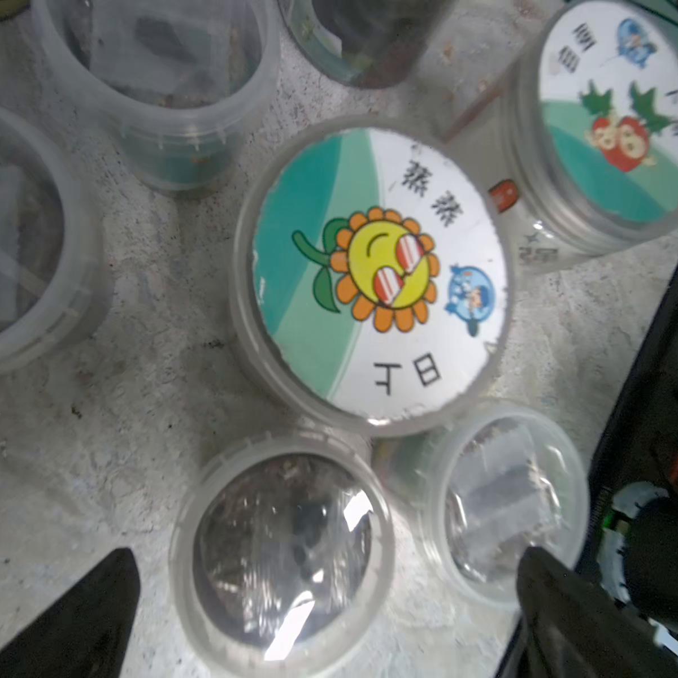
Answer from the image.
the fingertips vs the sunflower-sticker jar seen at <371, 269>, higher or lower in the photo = lower
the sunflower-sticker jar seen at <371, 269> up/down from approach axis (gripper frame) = up: 5.8 cm
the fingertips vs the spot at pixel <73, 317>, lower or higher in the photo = lower
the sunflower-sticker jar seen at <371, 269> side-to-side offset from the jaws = right: 1.2 cm
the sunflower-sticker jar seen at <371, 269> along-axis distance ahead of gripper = 3.9 cm
